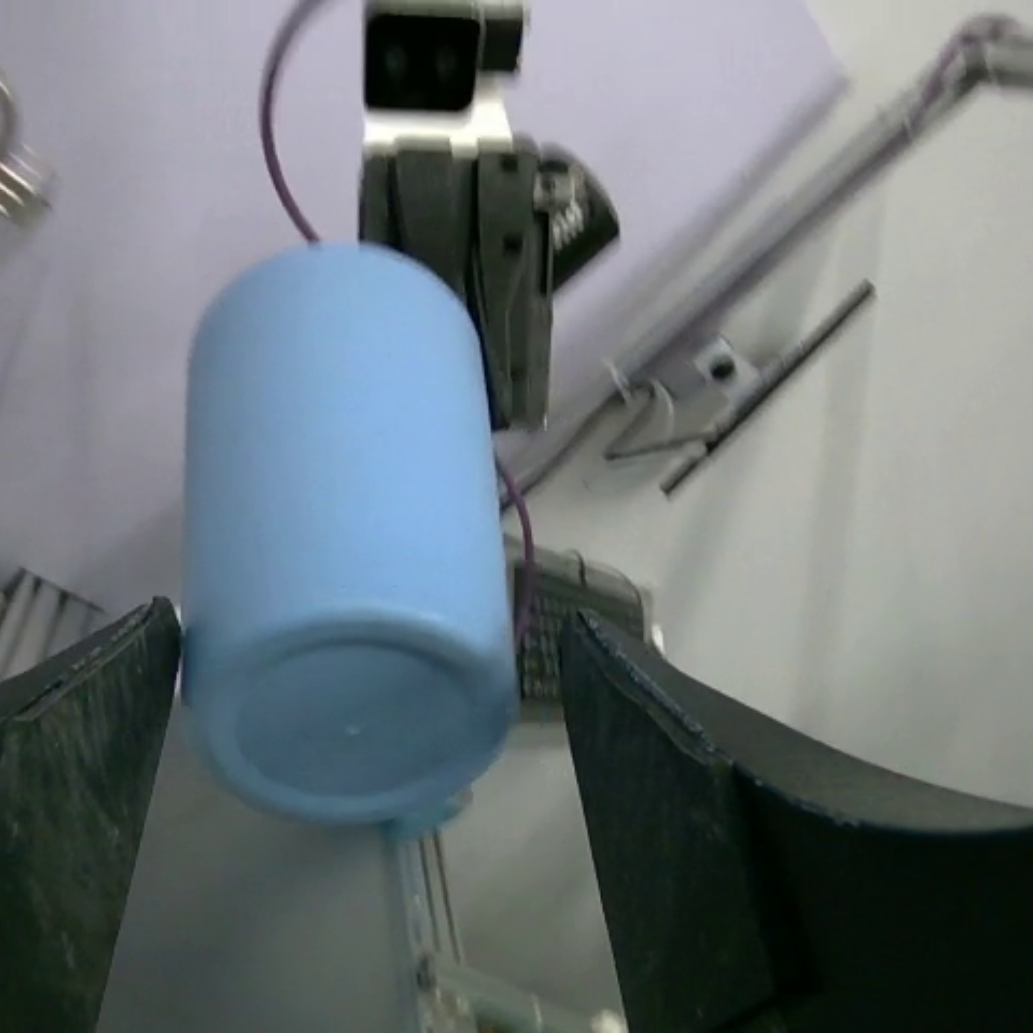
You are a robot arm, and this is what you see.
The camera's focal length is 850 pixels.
[request] Is the light blue tumbler too wide to grasp if the fingers open to 3 inches?
[reply] no
[request] Camera stays still; the light blue tumbler moves. Right or left to be horizontally centred?
[reply] right
